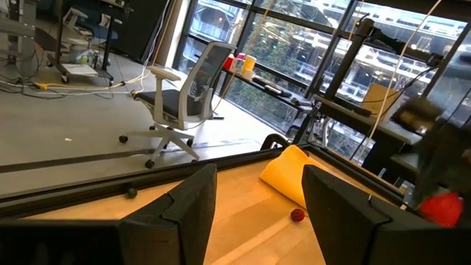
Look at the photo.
- distance from camera to the folded orange cloth at (290, 173): 49 cm
- the folded orange cloth at (290, 173) L/R: Right
